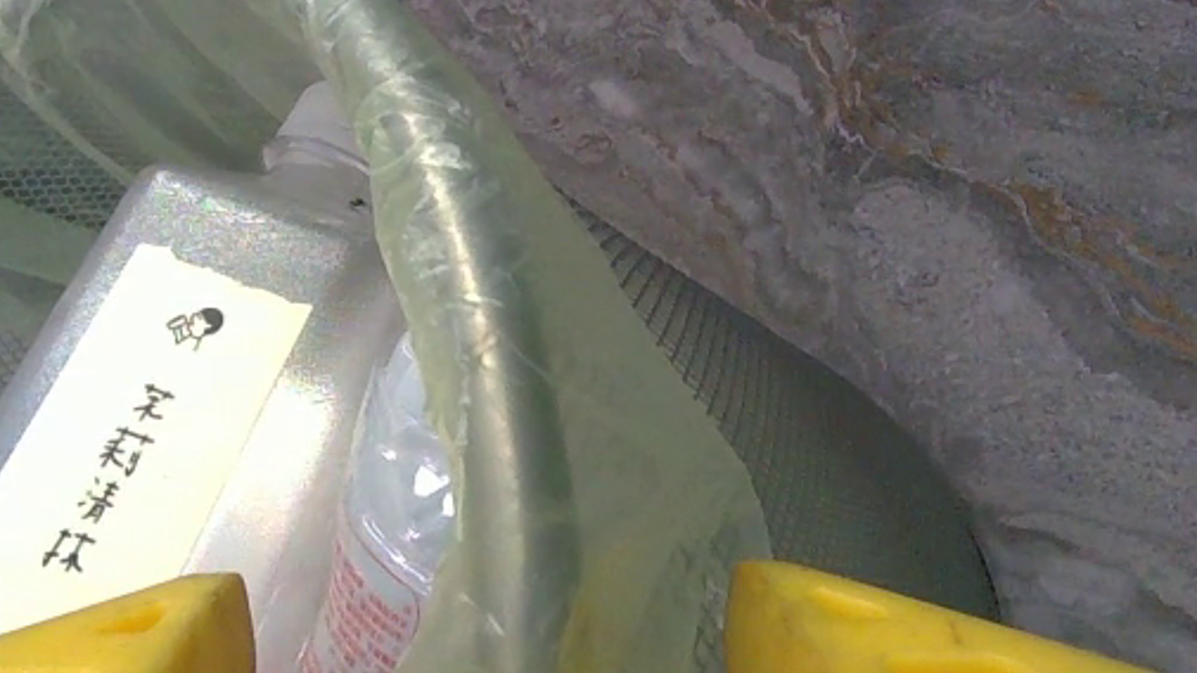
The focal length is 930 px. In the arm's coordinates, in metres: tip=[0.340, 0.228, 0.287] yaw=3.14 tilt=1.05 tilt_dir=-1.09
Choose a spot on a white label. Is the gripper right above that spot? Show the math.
White label: pixel (93, 510)
Where the gripper would land: (1042, 652)
Offset right in the image ≈ -0.069 m
Offset up in the image ≈ 0.018 m
Image right, in the arm's axes = (cos(yaw), sin(yaw)) = (cos(3.14), sin(3.14)) = (-1.000, 0.002)
Image up, in the arm's axes = (-sin(yaw), cos(yaw)) = (-0.002, -1.000)
Move = offset right * image right + offset up * image up = -0.069 * (-1.000, 0.002) + 0.018 * (-0.002, -1.000) = (0.069, -0.018) m
Goal = tip + move = (0.340, 0.228) + (0.069, -0.018) = (0.409, 0.210) m
Length of the move = sqrt(0.069^2 + (-0.018)^2) = 0.071 m
Lined up (within 0.02 m)? 0.071 >= 0.02, so no
